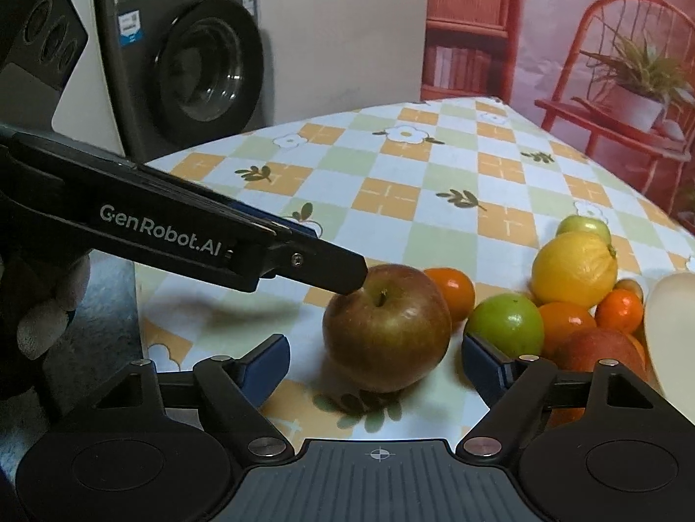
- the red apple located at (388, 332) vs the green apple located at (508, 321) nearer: red apple
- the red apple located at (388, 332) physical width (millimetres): 62
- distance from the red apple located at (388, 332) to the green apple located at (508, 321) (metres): 0.072
